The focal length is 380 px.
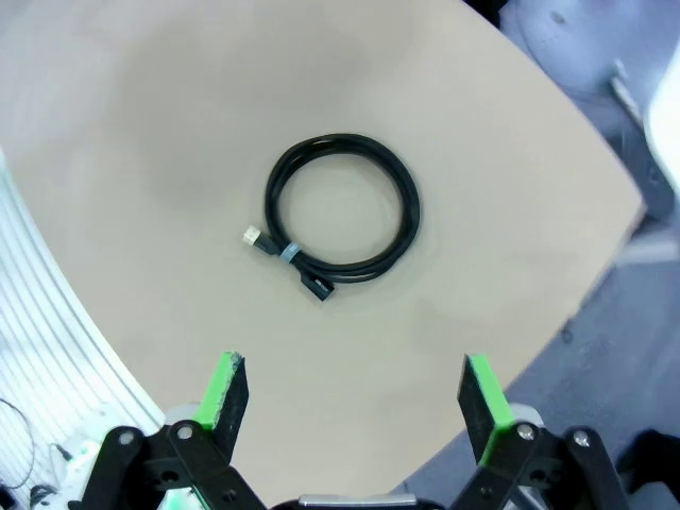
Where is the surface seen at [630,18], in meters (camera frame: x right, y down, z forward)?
(1.642, -1.405, 1.387)

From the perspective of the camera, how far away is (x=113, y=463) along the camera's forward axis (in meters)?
0.075

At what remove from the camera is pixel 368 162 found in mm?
381

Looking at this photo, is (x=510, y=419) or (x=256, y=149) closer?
(x=510, y=419)

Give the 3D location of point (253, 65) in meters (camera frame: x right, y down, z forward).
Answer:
(-0.099, -0.225, 0.385)

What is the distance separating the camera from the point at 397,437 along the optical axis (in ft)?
1.207

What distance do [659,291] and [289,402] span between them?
1.711 metres

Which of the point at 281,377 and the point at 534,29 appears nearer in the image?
the point at 281,377

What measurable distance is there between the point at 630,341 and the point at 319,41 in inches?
63.48

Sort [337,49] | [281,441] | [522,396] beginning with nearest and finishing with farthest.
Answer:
[281,441], [337,49], [522,396]

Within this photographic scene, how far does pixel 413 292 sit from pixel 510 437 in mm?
289

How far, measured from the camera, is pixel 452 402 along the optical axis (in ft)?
1.221

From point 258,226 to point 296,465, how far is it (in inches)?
9.84

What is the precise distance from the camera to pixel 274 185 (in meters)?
0.361

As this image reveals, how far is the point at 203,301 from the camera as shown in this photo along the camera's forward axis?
0.368 meters

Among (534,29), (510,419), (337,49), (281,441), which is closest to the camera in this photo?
(510,419)

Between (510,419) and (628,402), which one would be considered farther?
(628,402)

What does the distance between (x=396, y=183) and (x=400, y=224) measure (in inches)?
1.63

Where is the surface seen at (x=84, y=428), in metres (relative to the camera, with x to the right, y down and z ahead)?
(-0.421, 0.267, 0.488)

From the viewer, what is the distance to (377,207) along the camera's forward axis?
14.93 inches

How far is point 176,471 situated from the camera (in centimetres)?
8.7

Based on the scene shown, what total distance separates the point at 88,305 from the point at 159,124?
0.712 ft

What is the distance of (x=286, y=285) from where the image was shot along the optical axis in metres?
0.372
